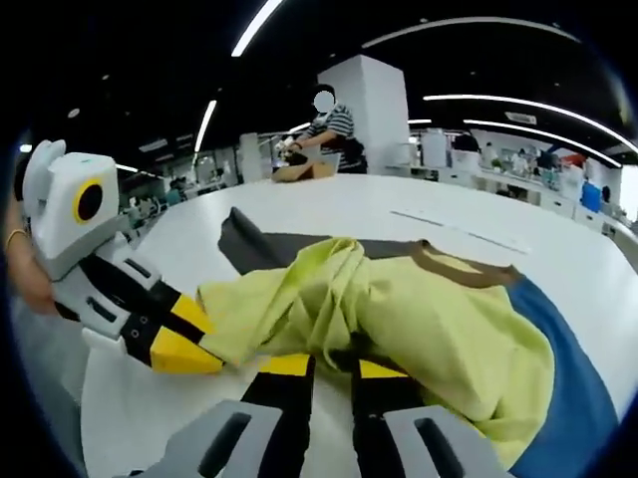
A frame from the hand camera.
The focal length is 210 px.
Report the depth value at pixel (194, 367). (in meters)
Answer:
Approx. 0.096 meters.
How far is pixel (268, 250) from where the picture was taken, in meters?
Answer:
Approx. 0.283 meters.
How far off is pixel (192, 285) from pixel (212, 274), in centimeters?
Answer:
Approx. 3.2 centimeters.
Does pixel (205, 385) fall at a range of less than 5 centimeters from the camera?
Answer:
No.
